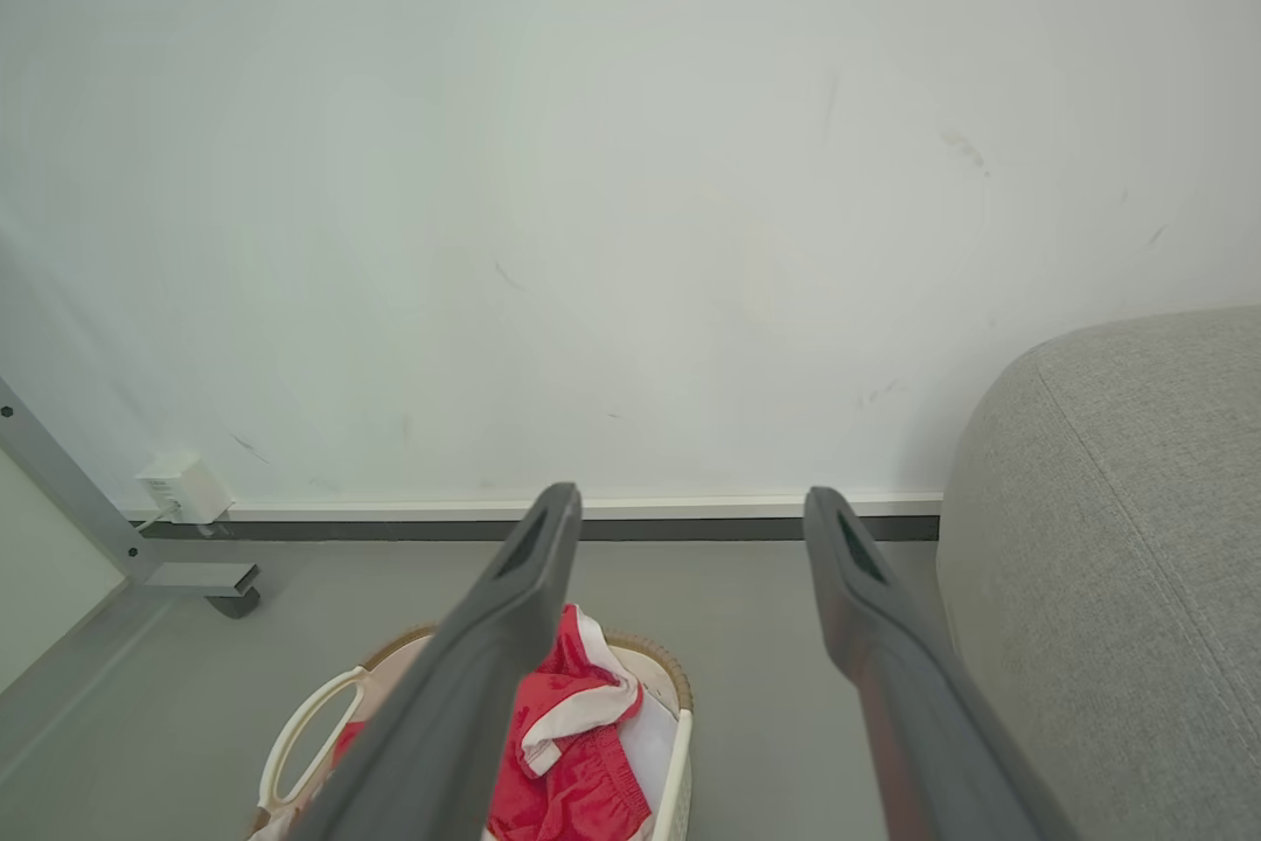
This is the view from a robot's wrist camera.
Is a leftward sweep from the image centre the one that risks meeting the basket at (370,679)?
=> Yes.
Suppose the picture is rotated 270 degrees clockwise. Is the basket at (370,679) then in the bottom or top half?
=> Bottom.
